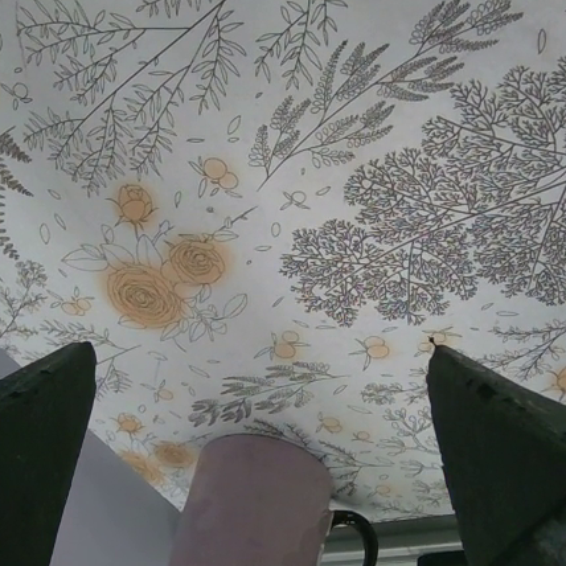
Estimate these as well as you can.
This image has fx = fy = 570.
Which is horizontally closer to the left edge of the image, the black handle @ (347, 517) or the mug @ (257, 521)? The mug.
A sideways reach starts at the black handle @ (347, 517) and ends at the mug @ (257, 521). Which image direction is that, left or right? Left.
